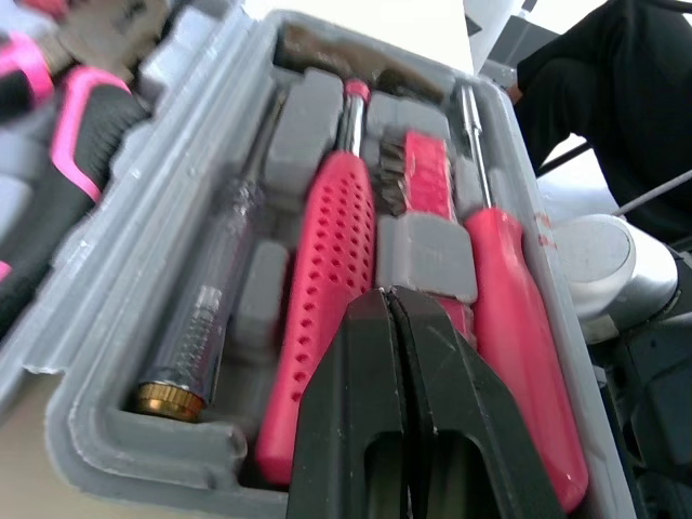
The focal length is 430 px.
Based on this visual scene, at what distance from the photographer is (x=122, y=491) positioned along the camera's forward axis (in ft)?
0.230

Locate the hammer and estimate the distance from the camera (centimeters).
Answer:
[330,250], 11.0 centimeters

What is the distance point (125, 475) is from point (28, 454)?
2.3 centimetres

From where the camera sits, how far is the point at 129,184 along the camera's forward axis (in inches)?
3.85

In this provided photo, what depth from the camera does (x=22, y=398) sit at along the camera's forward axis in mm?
81

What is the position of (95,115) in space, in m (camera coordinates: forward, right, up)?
(0.108, -0.066, 0.038)

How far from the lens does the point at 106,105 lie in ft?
0.364

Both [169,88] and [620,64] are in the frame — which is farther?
[620,64]

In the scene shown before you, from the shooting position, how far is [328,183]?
12.5 centimetres

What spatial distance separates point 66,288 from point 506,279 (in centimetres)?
10.8

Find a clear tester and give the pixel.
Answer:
(204,324)

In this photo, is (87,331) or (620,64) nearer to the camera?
(87,331)

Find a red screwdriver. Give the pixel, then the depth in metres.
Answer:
(519,324), 0.112 metres

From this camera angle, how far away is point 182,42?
0.142 metres

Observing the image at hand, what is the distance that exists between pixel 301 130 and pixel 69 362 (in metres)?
0.094

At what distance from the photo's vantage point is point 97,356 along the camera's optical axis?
0.256 feet

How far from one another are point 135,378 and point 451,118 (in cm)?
15.9

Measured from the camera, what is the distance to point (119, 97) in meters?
0.115

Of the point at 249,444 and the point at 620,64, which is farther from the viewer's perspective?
the point at 620,64

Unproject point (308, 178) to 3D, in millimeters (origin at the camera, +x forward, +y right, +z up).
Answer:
(130, -12, 25)
